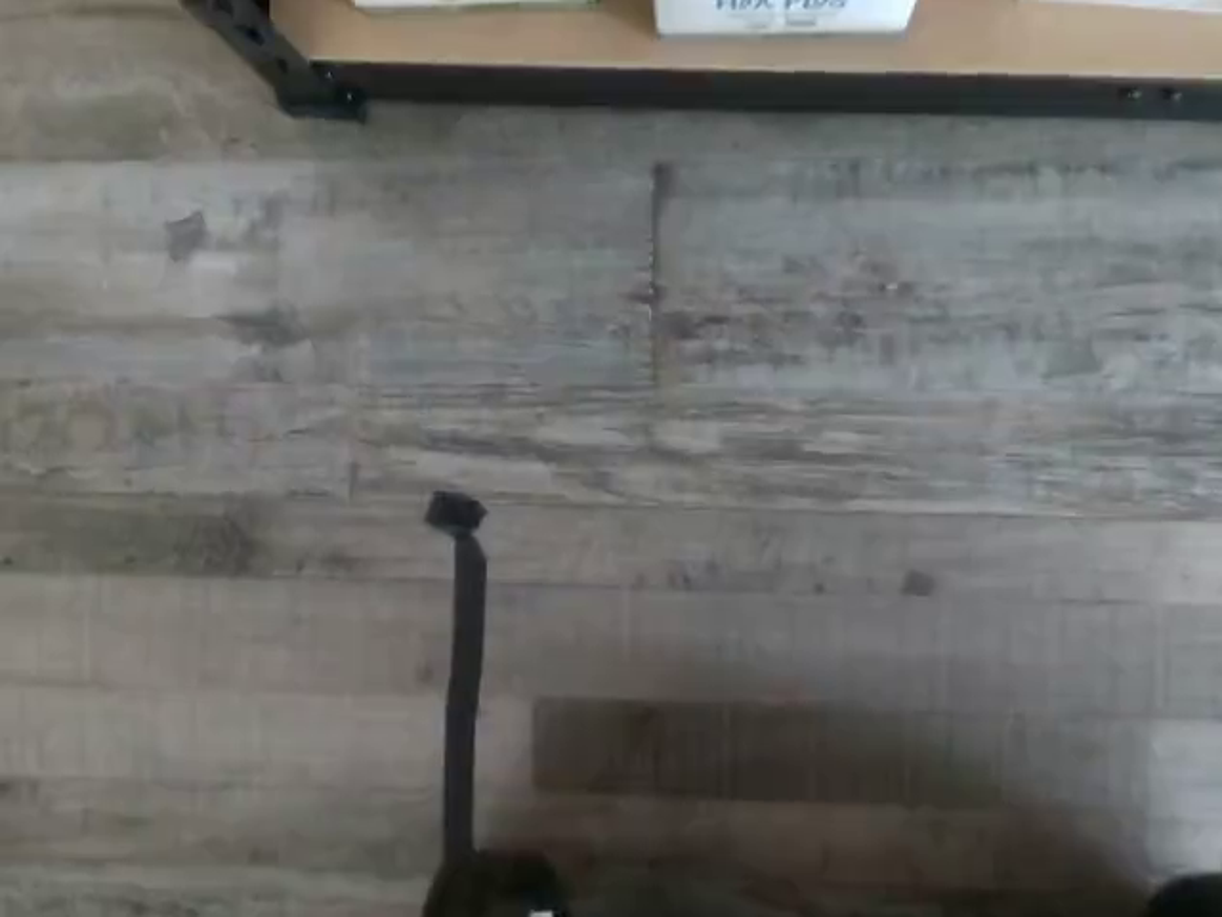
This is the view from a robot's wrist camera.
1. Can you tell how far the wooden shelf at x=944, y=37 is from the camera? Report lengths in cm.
59.1 centimeters
